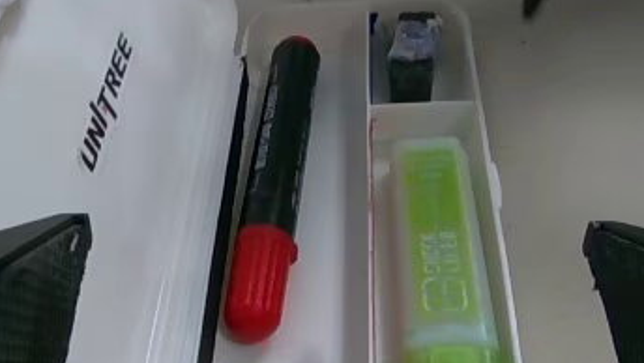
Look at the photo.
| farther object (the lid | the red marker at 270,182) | the red marker |
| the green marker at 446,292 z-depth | 21 centimetres |
